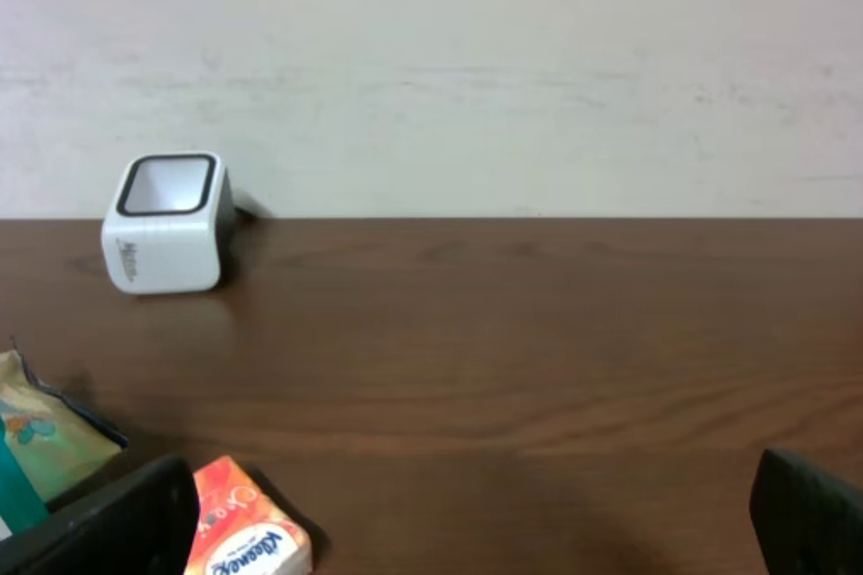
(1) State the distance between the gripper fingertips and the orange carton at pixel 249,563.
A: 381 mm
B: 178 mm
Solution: B
